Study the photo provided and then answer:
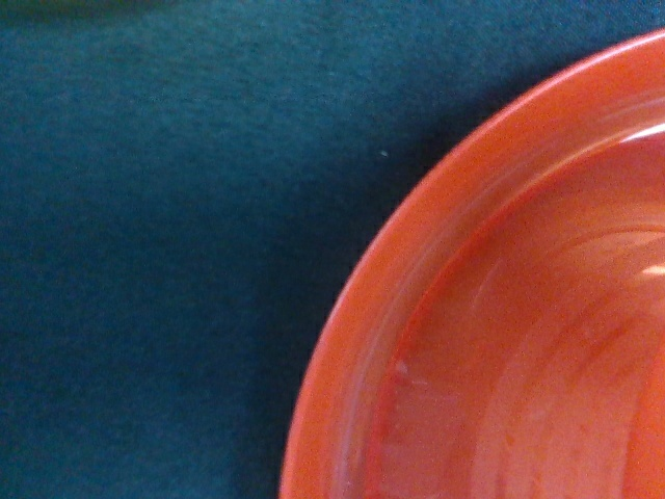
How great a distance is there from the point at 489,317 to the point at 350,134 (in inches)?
1.84

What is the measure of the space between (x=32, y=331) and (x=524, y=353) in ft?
0.328

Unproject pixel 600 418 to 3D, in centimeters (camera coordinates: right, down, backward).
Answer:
(5.2, 3.3, -12.6)

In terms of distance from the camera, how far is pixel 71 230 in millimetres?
132

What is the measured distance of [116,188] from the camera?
0.132 metres

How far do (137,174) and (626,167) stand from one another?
0.319 feet

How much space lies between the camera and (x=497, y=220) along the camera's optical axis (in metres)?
0.123

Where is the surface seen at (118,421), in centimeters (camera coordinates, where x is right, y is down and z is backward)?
(-4.4, 3.5, -13.1)

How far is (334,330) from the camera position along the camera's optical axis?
0.110 metres

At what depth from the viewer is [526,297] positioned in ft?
0.414

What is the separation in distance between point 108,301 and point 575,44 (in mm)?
109

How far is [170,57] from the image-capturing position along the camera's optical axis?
0.431 feet

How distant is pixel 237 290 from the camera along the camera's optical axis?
131 millimetres

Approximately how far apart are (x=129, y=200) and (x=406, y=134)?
5.9 cm

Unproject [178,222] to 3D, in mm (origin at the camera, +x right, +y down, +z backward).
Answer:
(-32, -6, -131)

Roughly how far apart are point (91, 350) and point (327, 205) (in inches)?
2.25

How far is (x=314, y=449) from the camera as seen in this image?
11.3 centimetres

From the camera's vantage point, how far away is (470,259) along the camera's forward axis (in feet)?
0.409
